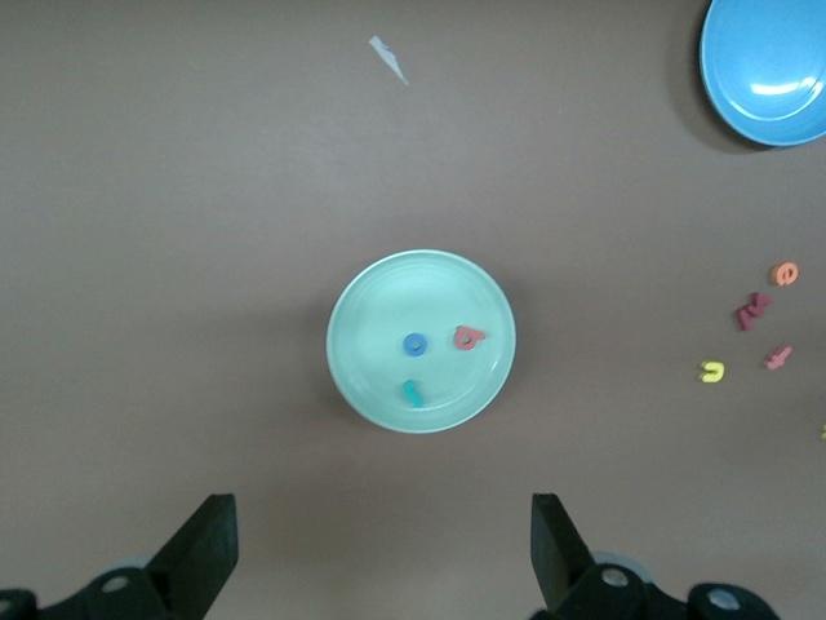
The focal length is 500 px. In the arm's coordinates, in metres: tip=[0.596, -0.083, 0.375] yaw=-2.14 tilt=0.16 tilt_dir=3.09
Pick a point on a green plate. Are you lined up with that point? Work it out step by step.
Green plate: at (374, 304)
Where the gripper would land: (378, 295)
Error right in the image: about -0.004 m
Error up in the image: about -0.010 m
Image right, in the arm's axes = (cos(yaw), sin(yaw)) = (cos(-2.14), sin(-2.14)) = (-0.539, -0.842)
Image up, in the arm's axes = (-sin(yaw), cos(yaw)) = (0.842, -0.539)
Move = error right * image right + error up * image up = -0.004 * (-0.539, -0.842) + (-0.010) * (0.842, -0.539) = (-0.006, 0.009) m
Goal = tip + move = (0.596, -0.083) + (-0.006, 0.009) = (0.590, -0.074) m
Distance to move = sqrt((-0.006)^2 + 0.009^2) = 0.011 m
Lined up (within 0.02 m)? 0.011 < 0.02, so yes
